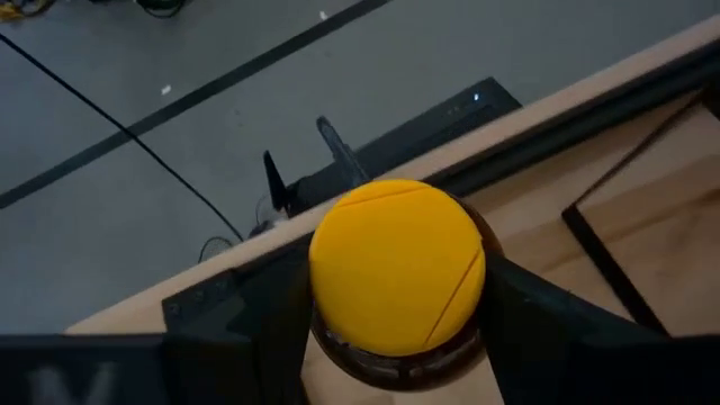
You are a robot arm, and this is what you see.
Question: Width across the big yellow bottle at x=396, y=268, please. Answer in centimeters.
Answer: 4.4 centimeters.

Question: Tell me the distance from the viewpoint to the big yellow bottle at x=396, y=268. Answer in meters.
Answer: 0.089 meters.

